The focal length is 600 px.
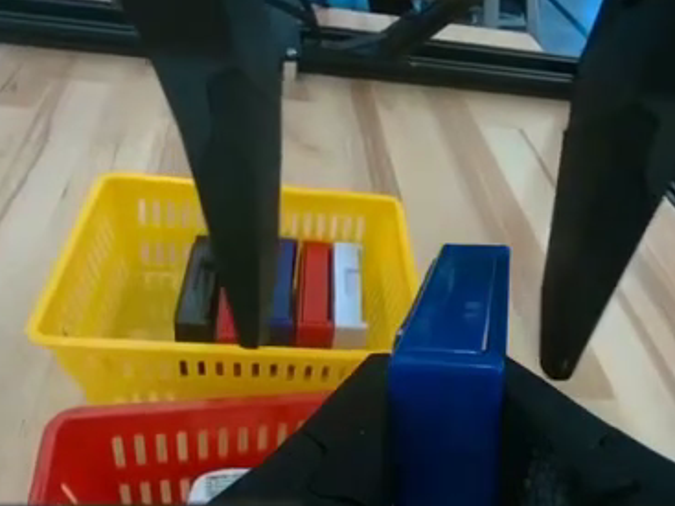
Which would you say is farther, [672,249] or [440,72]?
[440,72]

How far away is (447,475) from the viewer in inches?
3.41

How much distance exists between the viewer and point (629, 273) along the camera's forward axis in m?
0.389

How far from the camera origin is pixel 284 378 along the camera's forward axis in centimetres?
23.8

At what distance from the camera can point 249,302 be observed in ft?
0.384

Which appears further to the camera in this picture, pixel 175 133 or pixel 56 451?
pixel 175 133

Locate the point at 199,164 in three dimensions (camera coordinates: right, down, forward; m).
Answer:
(-0.025, -0.016, 0.110)

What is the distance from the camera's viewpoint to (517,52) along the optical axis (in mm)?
635

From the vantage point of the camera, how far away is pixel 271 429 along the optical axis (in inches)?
8.51

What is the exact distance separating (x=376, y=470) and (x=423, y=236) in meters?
0.335

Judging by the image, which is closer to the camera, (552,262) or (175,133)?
(552,262)

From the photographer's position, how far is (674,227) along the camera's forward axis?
44.2 centimetres

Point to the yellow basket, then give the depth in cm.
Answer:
(96, 284), 28.0 cm

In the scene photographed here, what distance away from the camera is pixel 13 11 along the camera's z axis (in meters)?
0.566

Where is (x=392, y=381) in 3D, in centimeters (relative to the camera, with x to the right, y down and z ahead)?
(0.8, 1.9, 8.5)

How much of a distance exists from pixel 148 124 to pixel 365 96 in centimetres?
19.3

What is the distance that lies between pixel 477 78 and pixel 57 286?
1.509 feet

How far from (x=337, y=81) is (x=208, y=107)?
474mm
